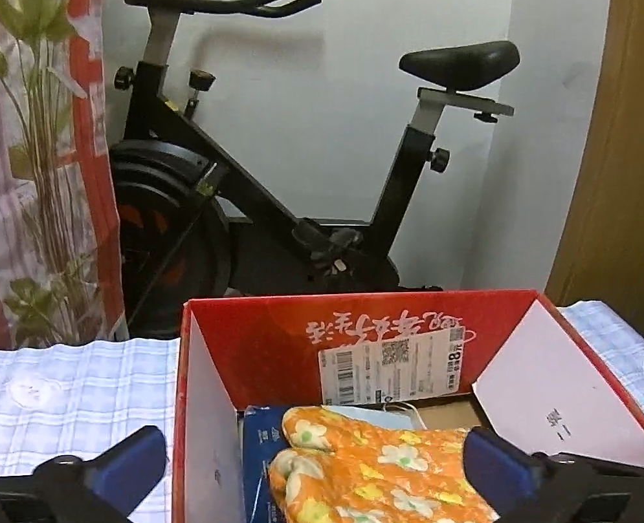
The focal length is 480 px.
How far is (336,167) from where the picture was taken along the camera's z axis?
129.7 cm

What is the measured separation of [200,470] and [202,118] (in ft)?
3.773

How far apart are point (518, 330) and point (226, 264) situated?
0.825 metres

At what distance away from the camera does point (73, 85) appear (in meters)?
0.734

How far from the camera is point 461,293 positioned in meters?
0.391

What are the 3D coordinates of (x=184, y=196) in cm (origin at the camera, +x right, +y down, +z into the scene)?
(-29.9, -14.7, 102.6)

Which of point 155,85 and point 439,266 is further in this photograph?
point 439,266

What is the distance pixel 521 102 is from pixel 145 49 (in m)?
0.862

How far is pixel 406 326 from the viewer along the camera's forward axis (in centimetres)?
39.3

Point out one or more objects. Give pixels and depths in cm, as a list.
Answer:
- red cardboard box (257, 325): 36.8 cm
- orange flower-printed quilted oven mitt (375, 488): 26.5 cm

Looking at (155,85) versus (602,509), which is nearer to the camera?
(602,509)

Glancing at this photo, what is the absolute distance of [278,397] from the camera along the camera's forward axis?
0.402 m

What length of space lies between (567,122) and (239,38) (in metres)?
0.817

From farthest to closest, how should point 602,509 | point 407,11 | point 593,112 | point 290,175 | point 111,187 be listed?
point 290,175 → point 407,11 → point 111,187 → point 593,112 → point 602,509

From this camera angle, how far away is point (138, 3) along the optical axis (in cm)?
70.3

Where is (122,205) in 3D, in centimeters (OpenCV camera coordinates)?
(-45.3, -13.7, 104.3)

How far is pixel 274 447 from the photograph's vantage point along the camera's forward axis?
0.329 meters

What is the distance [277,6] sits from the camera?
1081mm
